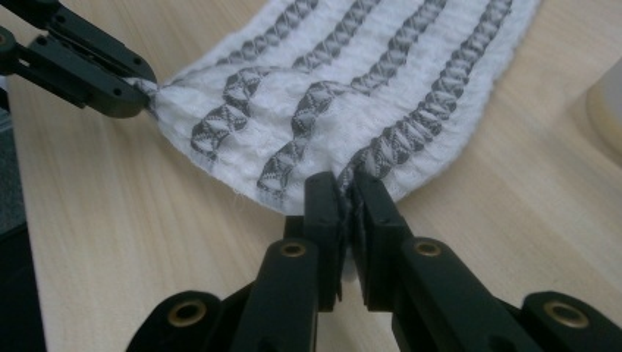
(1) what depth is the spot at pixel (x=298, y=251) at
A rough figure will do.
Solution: 7 cm
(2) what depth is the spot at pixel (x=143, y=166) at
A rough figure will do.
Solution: 15 cm
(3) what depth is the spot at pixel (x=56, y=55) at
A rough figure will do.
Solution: 12 cm
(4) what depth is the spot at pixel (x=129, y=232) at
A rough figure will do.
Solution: 14 cm
